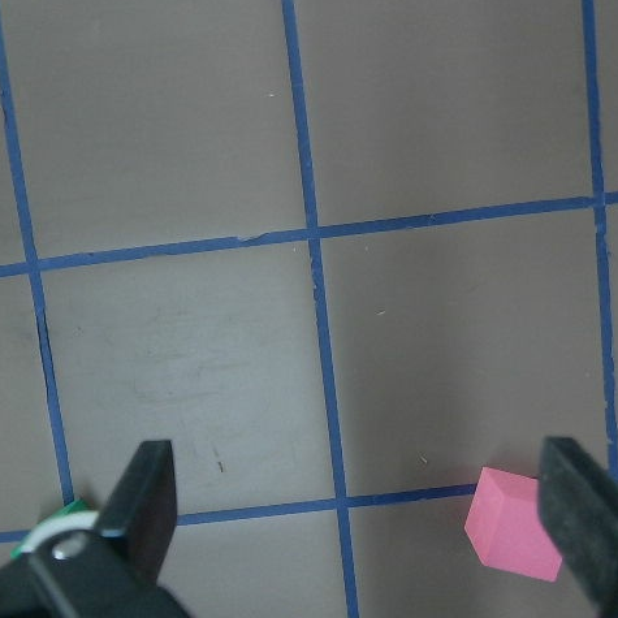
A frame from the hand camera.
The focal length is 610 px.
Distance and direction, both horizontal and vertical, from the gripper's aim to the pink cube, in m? right by 0.134 and down by 0.202
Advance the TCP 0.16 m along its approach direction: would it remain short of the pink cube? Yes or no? yes
